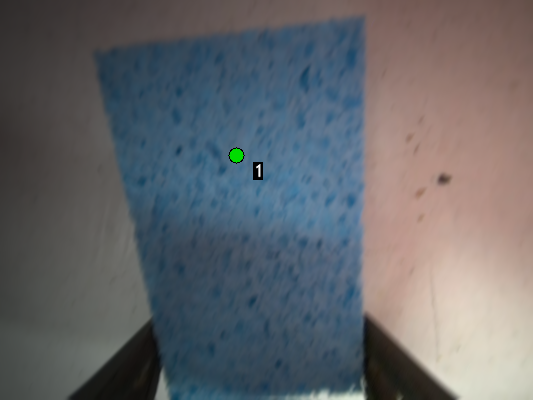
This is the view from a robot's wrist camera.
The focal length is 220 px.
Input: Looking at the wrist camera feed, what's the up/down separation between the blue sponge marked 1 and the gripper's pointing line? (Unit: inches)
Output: 2.7 inches up
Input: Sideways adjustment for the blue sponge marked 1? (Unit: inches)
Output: 0.2 inches left
